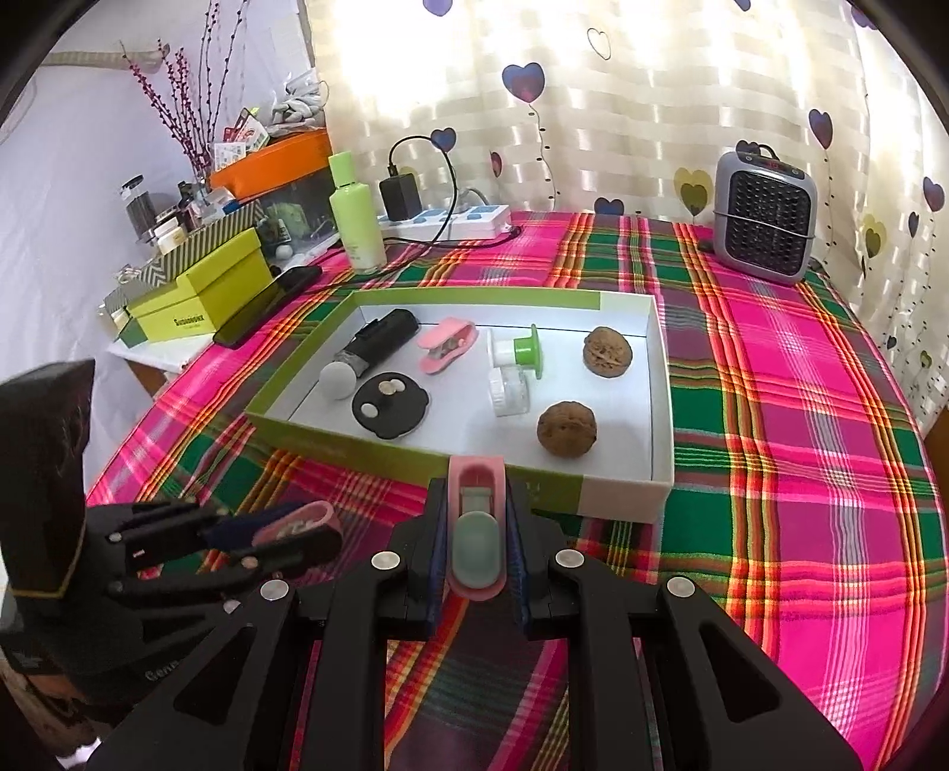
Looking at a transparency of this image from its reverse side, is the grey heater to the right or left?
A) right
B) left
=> B)
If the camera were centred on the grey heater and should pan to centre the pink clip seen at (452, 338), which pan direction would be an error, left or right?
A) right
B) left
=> A)
